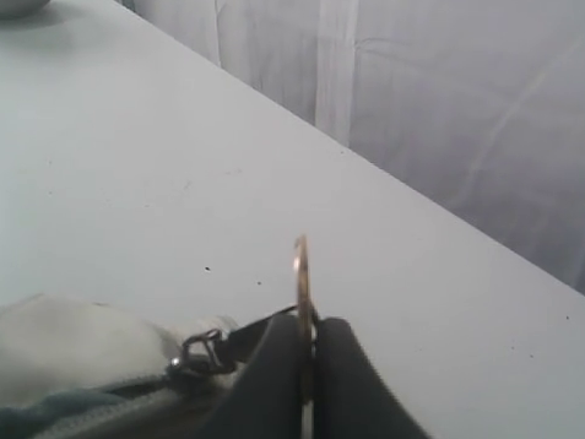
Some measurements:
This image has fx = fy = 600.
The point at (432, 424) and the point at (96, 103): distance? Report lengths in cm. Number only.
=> 47.5
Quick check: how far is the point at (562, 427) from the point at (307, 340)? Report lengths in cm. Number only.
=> 29.1
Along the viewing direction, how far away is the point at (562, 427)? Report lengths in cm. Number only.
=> 33.7
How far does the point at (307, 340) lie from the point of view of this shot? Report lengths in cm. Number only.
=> 10.4
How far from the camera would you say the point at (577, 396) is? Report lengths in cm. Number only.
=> 35.2
